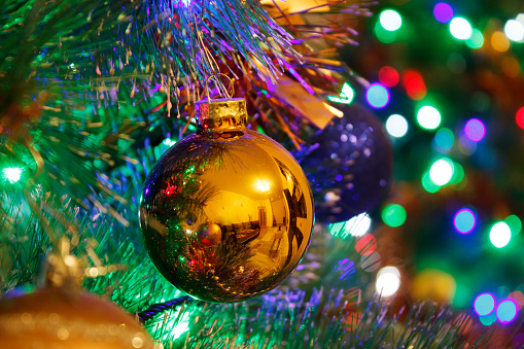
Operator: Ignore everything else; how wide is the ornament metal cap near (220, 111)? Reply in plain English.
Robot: Measured across, the ornament metal cap near (220, 111) comes to 0.7 inches.
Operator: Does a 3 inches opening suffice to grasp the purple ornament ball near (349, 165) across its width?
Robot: yes
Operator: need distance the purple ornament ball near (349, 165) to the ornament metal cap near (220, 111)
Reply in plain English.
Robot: A straight line from the purple ornament ball near (349, 165) to the ornament metal cap near (220, 111) would be 4.7 inches long.
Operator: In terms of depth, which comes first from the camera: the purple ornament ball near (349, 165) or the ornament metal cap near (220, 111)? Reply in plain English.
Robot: In this photo, of the purple ornament ball near (349, 165) and the ornament metal cap near (220, 111), the one closer to the camera is the ornament metal cap.
